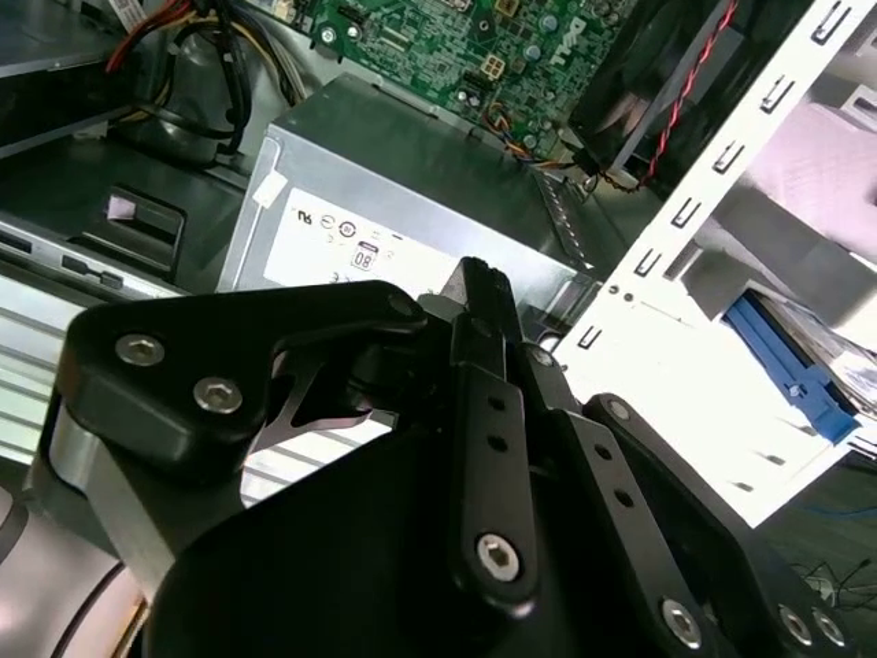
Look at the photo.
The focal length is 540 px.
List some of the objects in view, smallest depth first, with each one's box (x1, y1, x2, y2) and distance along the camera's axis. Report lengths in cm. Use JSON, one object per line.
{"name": "black cooling fan", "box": [570, 0, 810, 188], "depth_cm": 17.7}
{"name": "silver power supply unit", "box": [219, 77, 592, 311], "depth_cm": 20.4}
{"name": "green circuit board", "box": [251, 0, 636, 158], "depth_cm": 30.0}
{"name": "black cable bundle", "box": [215, 0, 252, 155], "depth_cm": 30.3}

